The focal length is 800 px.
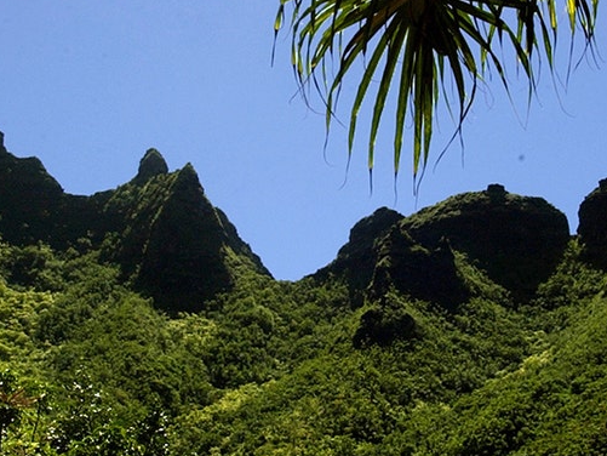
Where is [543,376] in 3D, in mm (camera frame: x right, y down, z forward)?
(11172, 6892, 36783)

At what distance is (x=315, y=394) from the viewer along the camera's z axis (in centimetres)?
4587

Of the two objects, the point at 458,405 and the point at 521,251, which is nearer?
the point at 458,405

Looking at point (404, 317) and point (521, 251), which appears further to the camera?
point (521, 251)

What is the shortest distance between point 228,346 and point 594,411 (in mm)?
31552

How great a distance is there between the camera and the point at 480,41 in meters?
2.21

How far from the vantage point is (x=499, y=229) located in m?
67.4

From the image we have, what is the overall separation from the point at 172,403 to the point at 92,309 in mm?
16246

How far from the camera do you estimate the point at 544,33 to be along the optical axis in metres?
2.32

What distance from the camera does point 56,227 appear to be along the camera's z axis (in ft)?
257

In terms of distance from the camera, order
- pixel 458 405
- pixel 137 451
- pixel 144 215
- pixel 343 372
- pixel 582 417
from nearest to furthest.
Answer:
pixel 137 451
pixel 582 417
pixel 458 405
pixel 343 372
pixel 144 215

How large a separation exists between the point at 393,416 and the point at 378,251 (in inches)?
929

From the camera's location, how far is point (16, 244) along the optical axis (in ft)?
241

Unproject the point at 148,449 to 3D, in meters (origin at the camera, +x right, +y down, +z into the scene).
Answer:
(-2.59, 3.73, 13.94)

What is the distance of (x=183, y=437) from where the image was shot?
42.2 m

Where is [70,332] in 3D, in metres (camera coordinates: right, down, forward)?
(-15.49, 7.00, 55.53)

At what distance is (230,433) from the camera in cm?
4284

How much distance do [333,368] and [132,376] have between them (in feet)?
38.9

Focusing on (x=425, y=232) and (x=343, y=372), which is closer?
(x=343, y=372)

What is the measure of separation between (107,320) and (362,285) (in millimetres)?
20437

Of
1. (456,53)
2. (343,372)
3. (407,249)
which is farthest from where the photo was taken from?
(407,249)

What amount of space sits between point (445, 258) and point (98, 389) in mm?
45696

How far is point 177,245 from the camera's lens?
68.3 meters
